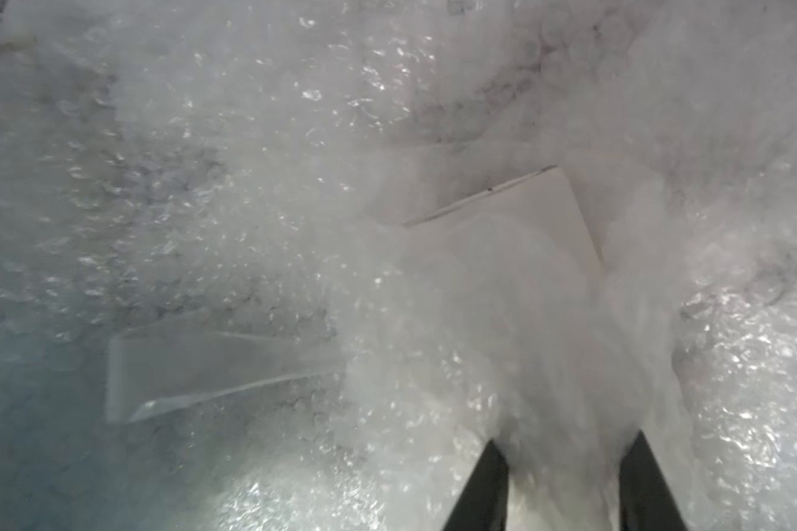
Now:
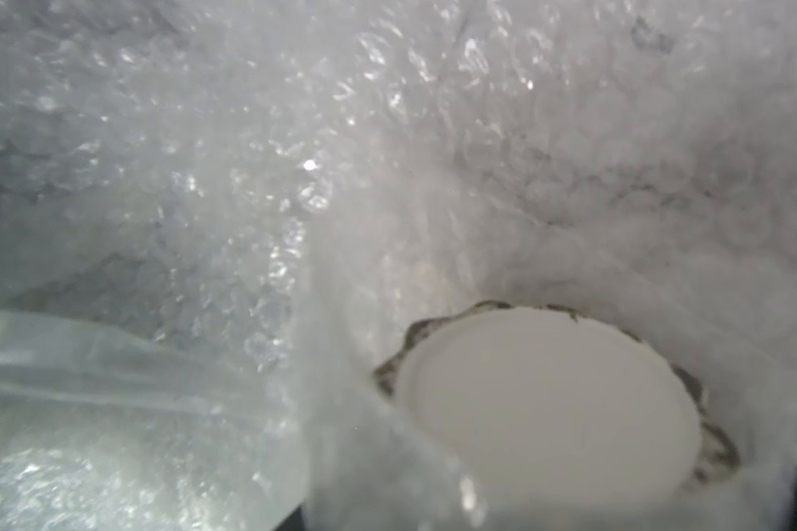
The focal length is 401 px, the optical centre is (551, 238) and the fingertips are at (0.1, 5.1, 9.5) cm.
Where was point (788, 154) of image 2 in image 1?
[553, 19]
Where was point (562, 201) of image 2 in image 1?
[459, 125]
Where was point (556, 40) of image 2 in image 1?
[407, 36]
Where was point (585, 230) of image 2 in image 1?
[480, 134]
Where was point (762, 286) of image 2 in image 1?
[590, 102]
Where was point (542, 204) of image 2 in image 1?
[448, 133]
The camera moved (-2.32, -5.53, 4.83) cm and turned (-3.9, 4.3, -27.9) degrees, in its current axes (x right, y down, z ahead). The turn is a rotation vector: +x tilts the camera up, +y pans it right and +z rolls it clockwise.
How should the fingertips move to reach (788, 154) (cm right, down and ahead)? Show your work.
Match in image 1: (553, 19)
Lens distortion: small, but non-square pixels can throw off triangulation
Estimated depth ≈ 8.4 cm
Right of the camera ≈ 5.0 cm
Down from the camera ≈ -1.6 cm
From the fingertips = (right, down, depth) - fingertips = (5.0, -1.6, 8.4) - (0.1, 5.1, 9.5) = (4.9, -6.7, -1.1) cm
Is that point where the fingertips would close? no
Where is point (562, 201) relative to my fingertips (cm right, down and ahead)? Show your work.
Match in image 1: (459, 125)
Lens distortion: small
Without the rotation = (459, 125) rotated by (3.9, -4.3, 27.9) degrees = (499, 55)
Parallax in y = 55 - 201 = -146 px
Pixels from centre = 55 - 238 = -183 px
Depth = (focal length * move down - pixels from centre * move ahead) / parallax = (401 * (-5.53) - (-183) * 4.83) / (-146) = (-2217.53 - (-883.89)) / (-146) = -1333.64 / (-146) = 9.1 cm
Right of the camera = (x - centre x) * depth / focal length = (562 - 551) * 9.1 / 401 = 0.2 cm
Down from the camera = (y - centre y) * depth / focal length = (201 - 238) * 9.1 / 401 = -0.8 cm
From the fingertips = (right, down, depth) - fingertips = (0.2, -0.8, 9.1) - (0.1, 5.1, 9.5) = (0.1, -5.9, -0.4) cm
Is that point where the fingertips would close? no
